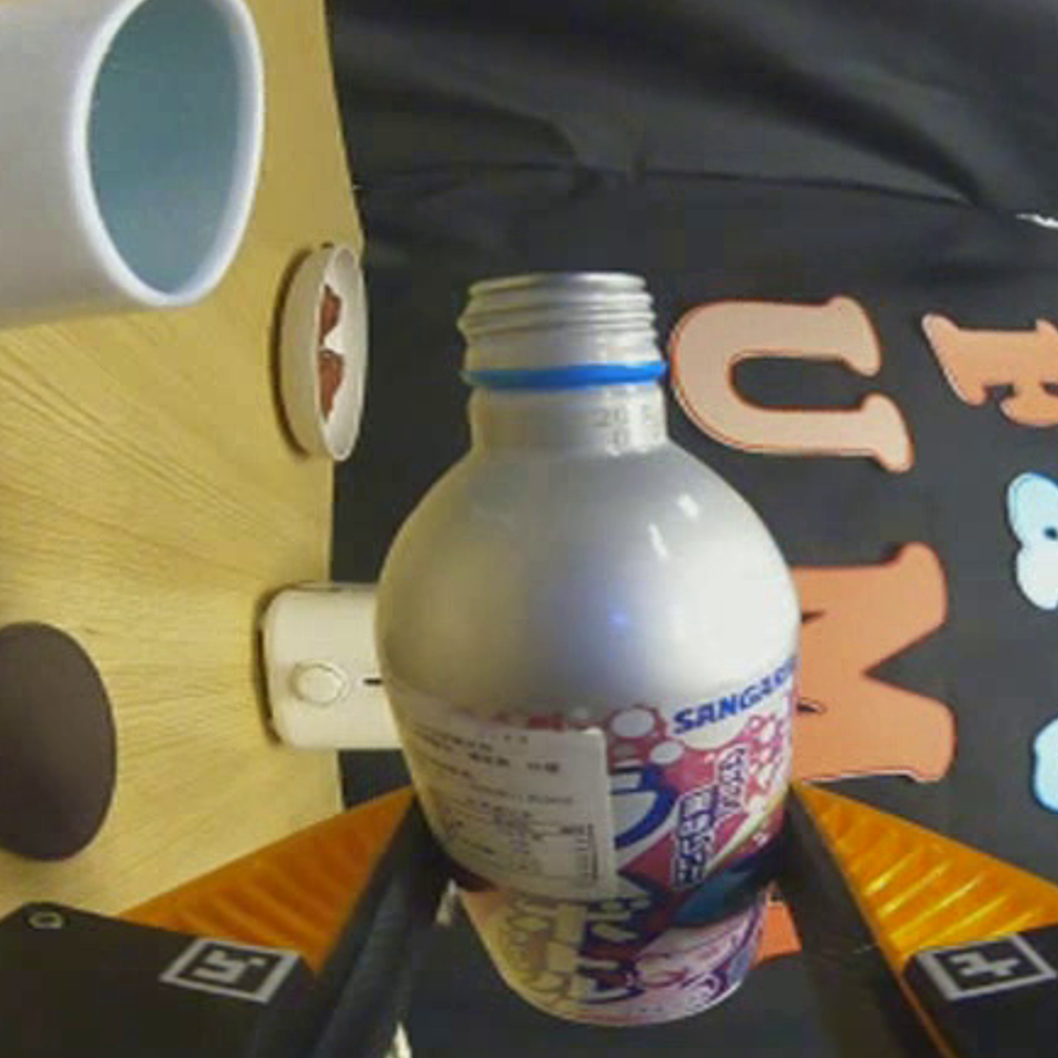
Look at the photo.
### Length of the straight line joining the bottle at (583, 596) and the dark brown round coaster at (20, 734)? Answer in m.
0.204

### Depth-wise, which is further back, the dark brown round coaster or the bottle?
dark brown round coaster

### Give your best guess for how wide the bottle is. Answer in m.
0.060

